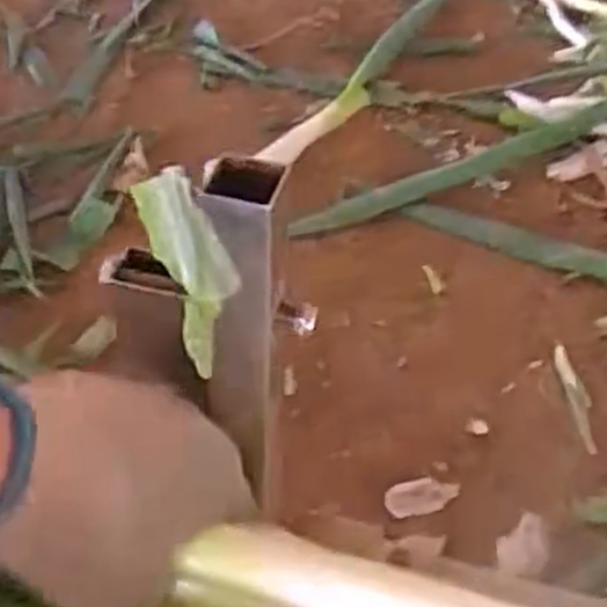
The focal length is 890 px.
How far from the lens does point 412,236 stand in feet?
3.241

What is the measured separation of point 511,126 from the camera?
1.118 meters

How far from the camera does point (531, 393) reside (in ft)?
2.725

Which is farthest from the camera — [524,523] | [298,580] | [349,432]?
[349,432]

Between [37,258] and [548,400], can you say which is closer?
[548,400]

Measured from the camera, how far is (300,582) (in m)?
0.353

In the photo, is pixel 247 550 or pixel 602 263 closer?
pixel 247 550

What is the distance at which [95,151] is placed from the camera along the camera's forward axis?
110.7 centimetres

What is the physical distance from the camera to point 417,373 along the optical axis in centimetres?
85.8

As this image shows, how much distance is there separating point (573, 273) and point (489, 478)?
28.7 cm

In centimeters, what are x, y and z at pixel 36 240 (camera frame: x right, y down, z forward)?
(-29.8, -7.2, 102.0)

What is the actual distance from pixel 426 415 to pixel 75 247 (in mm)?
451

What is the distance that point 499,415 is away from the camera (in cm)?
81.5

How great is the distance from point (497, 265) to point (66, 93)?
0.639 meters

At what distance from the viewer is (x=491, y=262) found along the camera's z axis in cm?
97.1

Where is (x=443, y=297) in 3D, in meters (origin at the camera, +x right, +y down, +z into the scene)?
(0.146, -0.007, 0.925)

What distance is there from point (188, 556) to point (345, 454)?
0.442 meters

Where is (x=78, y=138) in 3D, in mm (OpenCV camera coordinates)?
(-285, -211, 1145)

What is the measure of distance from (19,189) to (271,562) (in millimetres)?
796

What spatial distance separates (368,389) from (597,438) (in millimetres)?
212

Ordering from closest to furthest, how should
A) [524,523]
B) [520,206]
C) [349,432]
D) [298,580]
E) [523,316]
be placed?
[298,580]
[524,523]
[349,432]
[523,316]
[520,206]

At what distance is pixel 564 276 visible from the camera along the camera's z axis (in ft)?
3.096
